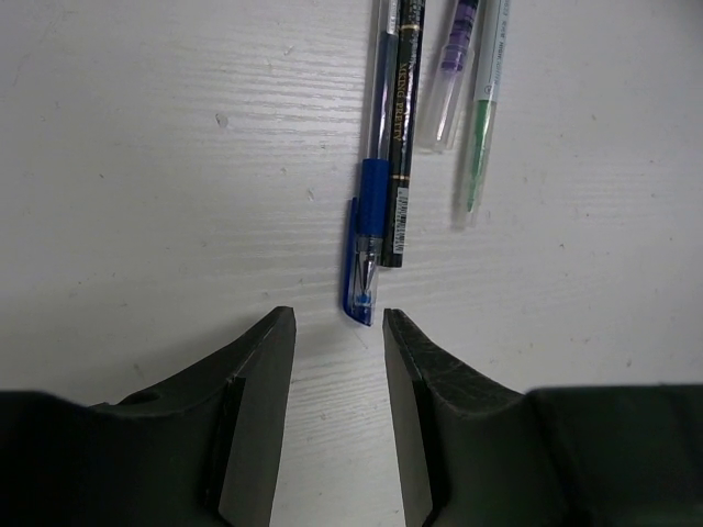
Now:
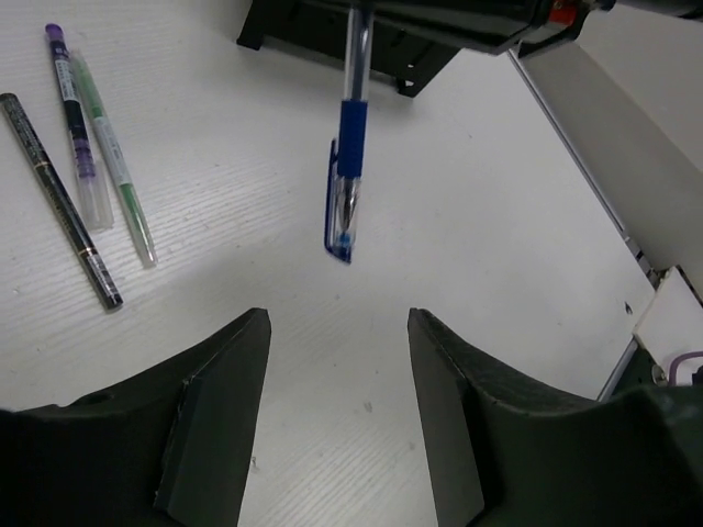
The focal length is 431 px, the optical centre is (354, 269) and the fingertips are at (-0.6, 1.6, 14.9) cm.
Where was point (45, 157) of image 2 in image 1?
[421, 18]
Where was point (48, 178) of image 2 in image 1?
[411, 52]
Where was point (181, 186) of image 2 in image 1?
[543, 130]
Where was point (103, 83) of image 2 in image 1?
out of view
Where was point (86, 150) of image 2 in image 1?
[467, 27]
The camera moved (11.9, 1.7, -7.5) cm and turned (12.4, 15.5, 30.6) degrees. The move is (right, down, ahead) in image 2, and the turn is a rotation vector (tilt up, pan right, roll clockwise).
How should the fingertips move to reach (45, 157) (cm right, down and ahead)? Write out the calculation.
Same point in image 1: (421, 18)
Lens distortion: small
With the camera's turn undone = (421, 18) rotated by (-12.4, -15.5, -30.6) degrees = (202, 152)
Disparity in x = 202 - 45 = 157 px
Pixels from centre = 202 - 354 = -152 px
Depth = (focal length * move right - pixels from centre * move ahead) / disparity = (431 * 11.9 - (-152) * (-7.5)) / 157 = (5128.9 - 1140) / 157 = 3988.9 / 157 = 25.4 cm
Right of the camera ≈ -18.5 cm
Down from the camera ≈ -6.7 cm
From the fingertips = (right, down, depth) - fingertips = (-18.5, -6.7, 25.4) - (-0.6, 1.6, 14.9) = (-17.9, -8.3, 10.5) cm
Between the fingers? no
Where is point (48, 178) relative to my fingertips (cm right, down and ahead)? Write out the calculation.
Same point in image 1: (411, 52)
Lens distortion: small
With the camera's turn undone = (411, 52) rotated by (-12.4, -15.5, -30.6) degrees = (209, 182)
Disparity in x = 209 - 48 = 161 px
Pixels from centre = 209 - 354 = -145 px
Depth = (focal length * move right - pixels from centre * move ahead) / disparity = (431 * 11.9 - (-145) * (-7.5)) / 161 = (5128.9 - 1087.5) / 161 = 4041.4 / 161 = 25.1 cm
Right of the camera ≈ -18.1 cm
Down from the camera ≈ -5.4 cm
From the fingertips = (right, down, depth) - fingertips = (-18.1, -5.4, 25.1) - (-0.6, 1.6, 14.9) = (-17.5, -7.0, 10.2) cm
Between the fingers? no
